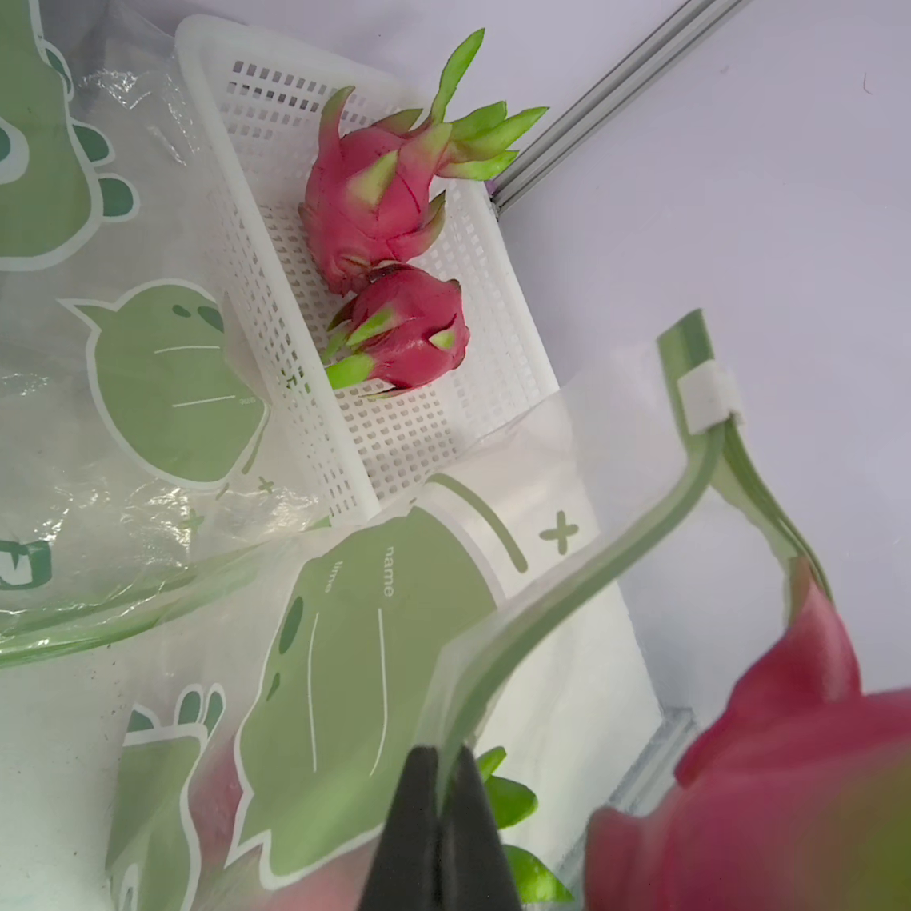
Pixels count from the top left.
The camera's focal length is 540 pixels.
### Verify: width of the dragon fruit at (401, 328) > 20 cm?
no

